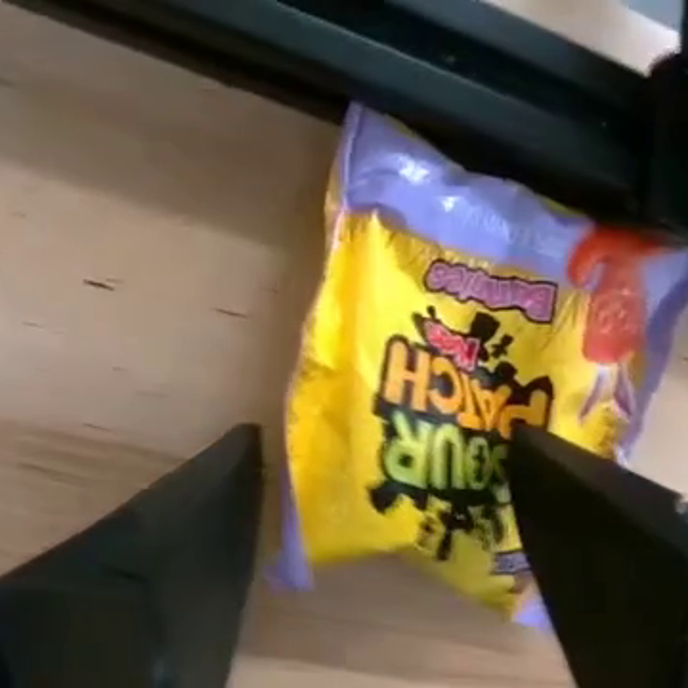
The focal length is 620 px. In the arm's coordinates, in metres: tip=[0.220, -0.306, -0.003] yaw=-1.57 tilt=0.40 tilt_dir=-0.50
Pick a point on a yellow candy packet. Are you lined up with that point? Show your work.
Yellow candy packet: at (457, 385)
Spot straight below the gripper: (395, 449)
Gap right in the image ≈ 0.007 m
Gap up in the image ≈ 0.012 m
Image right, in the arm's axes = (cos(yaw), sin(yaw)) = (cos(-1.57), sin(-1.57)) = (0.001, -1.000)
Image up, in the arm's axes = (-sin(yaw), cos(yaw)) = (1.000, 0.001)
Move = gap right × image right + gap up × image up = 0.007 × (0.001, -1.000) + 0.012 × (1.000, 0.001) = (0.012, -0.007) m
Target = tip + move = (0.220, -0.306) + (0.012, -0.007) = (0.232, -0.313) m
Distance to move = √(0.012² + (-0.007)²) = 0.014 m
Lined up (within 0.02 m)? 0.014 < 0.02, so yes
